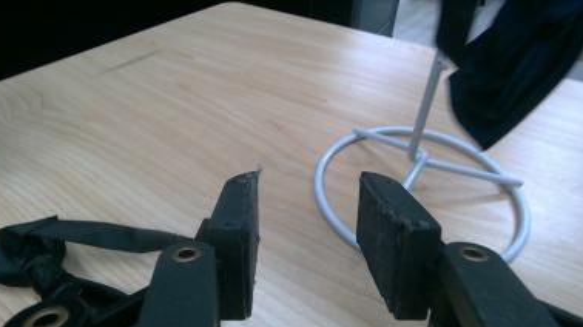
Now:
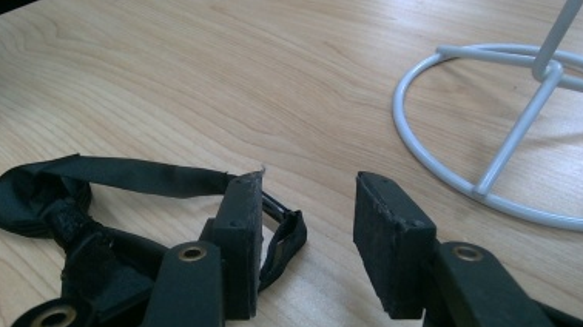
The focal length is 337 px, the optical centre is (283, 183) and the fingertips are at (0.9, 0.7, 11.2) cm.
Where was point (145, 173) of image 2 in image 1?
[112, 234]
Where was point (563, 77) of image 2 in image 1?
[428, 161]
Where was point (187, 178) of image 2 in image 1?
[145, 238]
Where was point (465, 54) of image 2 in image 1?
[369, 136]
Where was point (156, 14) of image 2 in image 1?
[130, 89]
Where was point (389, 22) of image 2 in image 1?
[321, 104]
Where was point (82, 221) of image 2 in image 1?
[57, 273]
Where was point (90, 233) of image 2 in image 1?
[63, 283]
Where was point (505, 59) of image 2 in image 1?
[392, 143]
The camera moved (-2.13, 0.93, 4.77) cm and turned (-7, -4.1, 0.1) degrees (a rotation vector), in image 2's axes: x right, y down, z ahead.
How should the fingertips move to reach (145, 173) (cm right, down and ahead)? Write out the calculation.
Same point in image 1: (112, 234)
Lens distortion: small
With the camera's turn undone = (112, 234) rotated by (7, 4.1, -0.1) degrees = (143, 192)
Disparity in y = 192 - 173 = 19 px
Pixels from centre = 192 - 183 = 9 px
Depth = (focal length * move down - pixels from centre * move ahead) / disparity = (337 * 0.93 - 9 * 4.77) / 19 = (313.41 - 42.93) / 19 = 270.48 / 19 = 14.2 cm
Right of the camera = (x - centre x) * depth / focal length = (145 - 283) * 14.2 / 337 = -5.8 cm
Down from the camera = (y - centre y) * depth / focal length = (173 - 183) * 14.2 / 337 = -0.4 cm
Offset = (right, down, depth) - fingertips = (-5.8, -0.4, 14.2) - (0.9, 0.7, 11.2) = (-6.7, -1.1, 3.0) cm
Between the fingers? no
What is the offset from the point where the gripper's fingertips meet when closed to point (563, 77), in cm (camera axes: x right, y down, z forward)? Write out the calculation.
Same point in image 1: (428, 161)
Lens distortion: small
With the camera's turn undone = (428, 161) rotated by (7, 4.1, -0.1) degrees = (460, 117)
Disparity in x = 460 - 563 = -103 px
Pixels from centre = 460 - 283 = 177 px
Depth = (focal length * move right - pixels from centre * move ahead) / disparity = (337 * (-2.13) - 177 * 4.77) / (-103) = (-717.81 - 844.29) / (-103) = -1562.1 / (-103) = 15.2 cm
Right of the camera: about 12.8 cm
Down from the camera: about -4.8 cm
Offset = (right, down, depth) - fingertips = (12.8, -4.8, 15.2) - (0.9, 0.7, 11.2) = (11.9, -5.5, 4.0) cm
Between the fingers? no
